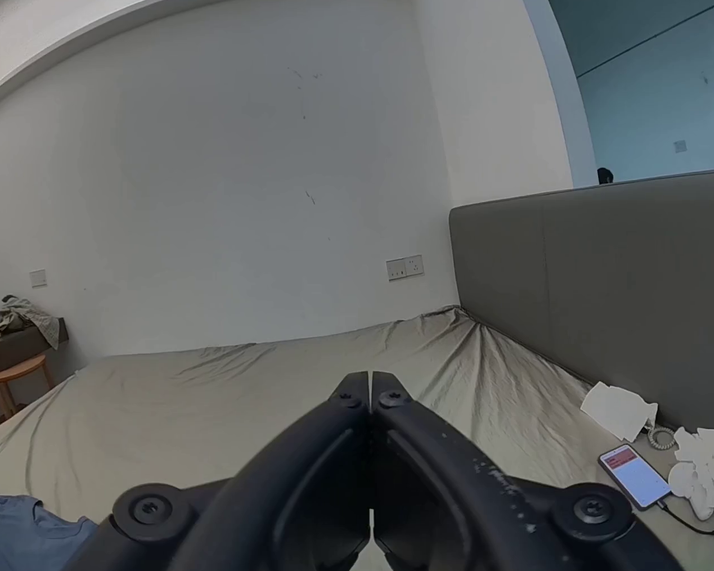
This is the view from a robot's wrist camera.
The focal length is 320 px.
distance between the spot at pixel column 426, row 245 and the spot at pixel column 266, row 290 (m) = 0.80
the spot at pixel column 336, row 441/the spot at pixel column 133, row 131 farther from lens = spot at pixel column 133, row 131
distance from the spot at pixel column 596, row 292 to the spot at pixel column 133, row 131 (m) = 2.03
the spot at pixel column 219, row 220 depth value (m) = 1.41
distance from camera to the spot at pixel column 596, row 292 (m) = 0.59
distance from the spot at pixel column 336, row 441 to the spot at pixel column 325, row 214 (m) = 1.42
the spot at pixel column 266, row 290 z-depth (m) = 1.48
